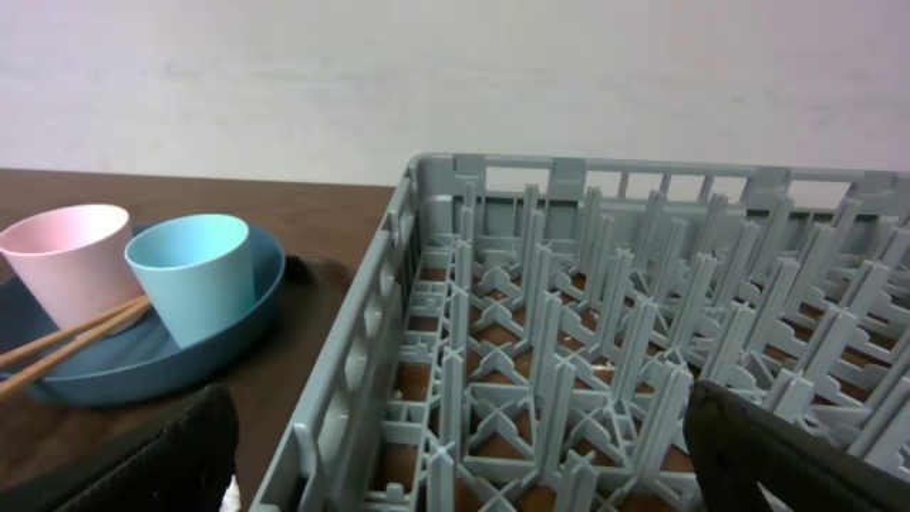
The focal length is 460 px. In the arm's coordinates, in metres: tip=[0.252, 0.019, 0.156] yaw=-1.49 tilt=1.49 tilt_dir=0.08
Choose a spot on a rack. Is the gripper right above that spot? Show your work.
Rack: pixel (568, 369)
Spot straight below the gripper: below the image
Offset right in the image ≈ 0.054 m
Offset up in the image ≈ 0.102 m
Image right, in the arm's axes = (cos(yaw), sin(yaw)) = (cos(-1.49), sin(-1.49)) = (0.081, -0.997)
Image up, in the arm's axes = (-sin(yaw), cos(yaw)) = (0.997, 0.081)
Move = offset right * image right + offset up * image up = 0.054 * (0.081, -0.997) + 0.102 * (0.997, 0.081) = (0.106, -0.046) m
Target = tip + move = (0.252, 0.019) + (0.106, -0.046) = (0.358, -0.027) m
Distance to move = sqrt(0.106^2 + (-0.046)^2) = 0.116 m
Lined up (within 0.02 m)? 0.116 >= 0.02, so no
